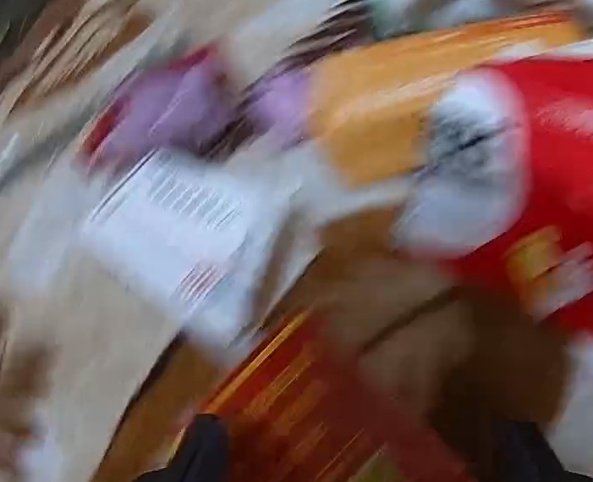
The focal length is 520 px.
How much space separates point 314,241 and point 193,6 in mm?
202

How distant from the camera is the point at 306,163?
0.690 ft

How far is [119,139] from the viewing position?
23.2 centimetres

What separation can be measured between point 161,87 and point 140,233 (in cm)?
6.4

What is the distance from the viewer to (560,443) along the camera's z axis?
0.11 m

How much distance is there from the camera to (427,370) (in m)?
0.14

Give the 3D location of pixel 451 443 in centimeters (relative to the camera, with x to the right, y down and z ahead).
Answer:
(4.0, 5.3, 12.5)

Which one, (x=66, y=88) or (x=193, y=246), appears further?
(x=66, y=88)

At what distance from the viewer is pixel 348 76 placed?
188mm

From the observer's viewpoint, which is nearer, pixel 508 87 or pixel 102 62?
pixel 508 87

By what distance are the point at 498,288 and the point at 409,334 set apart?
0.099 ft

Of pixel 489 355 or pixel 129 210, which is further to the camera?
pixel 129 210

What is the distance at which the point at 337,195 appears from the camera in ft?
0.64

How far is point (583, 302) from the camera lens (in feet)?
0.37

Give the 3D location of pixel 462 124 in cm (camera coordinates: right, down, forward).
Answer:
(4.1, -3.0, 12.4)

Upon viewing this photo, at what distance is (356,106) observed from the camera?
179 millimetres

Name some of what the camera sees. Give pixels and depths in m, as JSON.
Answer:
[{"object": "red box", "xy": [337, 467], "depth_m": 0.110}]

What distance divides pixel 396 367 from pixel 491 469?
41 mm
